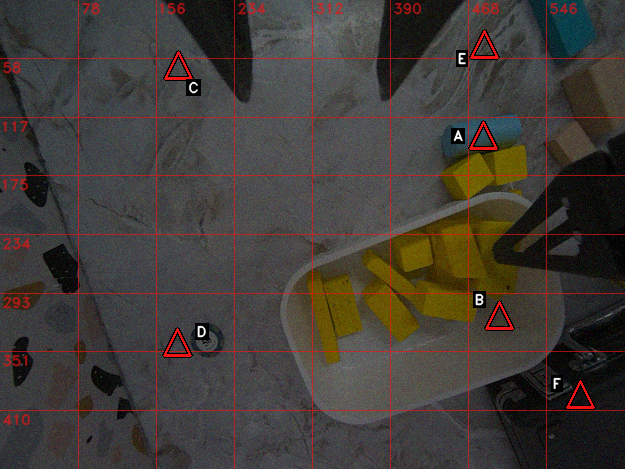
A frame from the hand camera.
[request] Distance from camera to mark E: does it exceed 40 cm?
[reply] No.
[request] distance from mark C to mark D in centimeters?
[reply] I get 28.8 cm.
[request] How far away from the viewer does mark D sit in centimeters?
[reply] Close to 32.0 cm.
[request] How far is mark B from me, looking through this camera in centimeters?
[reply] 29.6 cm, roughly.
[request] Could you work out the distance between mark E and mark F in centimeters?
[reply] Best guess: 33.4 cm.
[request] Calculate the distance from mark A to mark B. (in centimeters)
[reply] The distance is about 18.7 cm.
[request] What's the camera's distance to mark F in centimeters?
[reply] The camera is 25.4 cm from mark F.
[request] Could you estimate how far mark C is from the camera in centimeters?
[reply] It's roughly 26.8 cm from the lens.
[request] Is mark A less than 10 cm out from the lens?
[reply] No.
